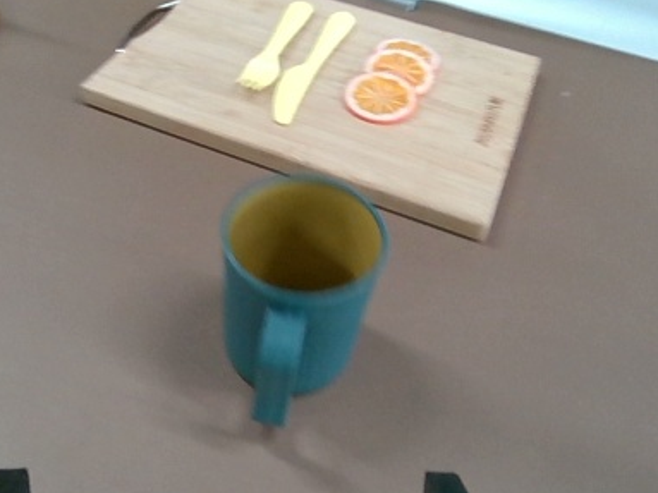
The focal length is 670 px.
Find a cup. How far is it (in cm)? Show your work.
Location: (303, 237)
Opposite edges: (304, 175), (308, 392)
Apparent size = √((308 − 304)² + (392 − 175)²) = 217 px
Real size ≈ 11.8 cm
Distance from the camera = focal length × real size / apparent size = 670 × 11.8 / 217 = 36.4 cm
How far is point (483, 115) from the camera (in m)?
0.53
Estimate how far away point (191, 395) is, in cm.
37.2
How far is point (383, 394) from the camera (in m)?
0.38
